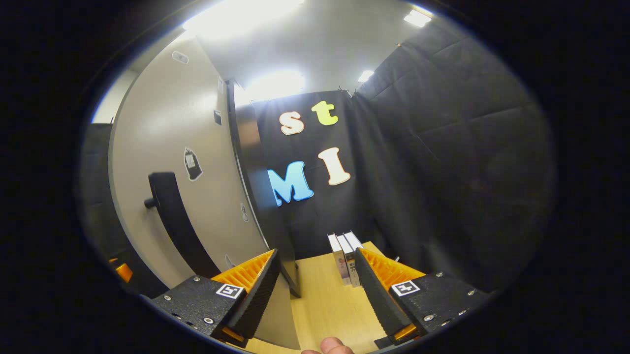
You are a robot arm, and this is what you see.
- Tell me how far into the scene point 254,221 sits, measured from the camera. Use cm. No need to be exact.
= 37
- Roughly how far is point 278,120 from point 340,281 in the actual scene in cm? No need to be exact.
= 119
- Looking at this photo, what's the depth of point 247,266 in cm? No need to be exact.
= 10
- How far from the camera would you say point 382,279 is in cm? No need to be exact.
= 8
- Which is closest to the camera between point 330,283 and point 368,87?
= point 330,283
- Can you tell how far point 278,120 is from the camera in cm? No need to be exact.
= 107
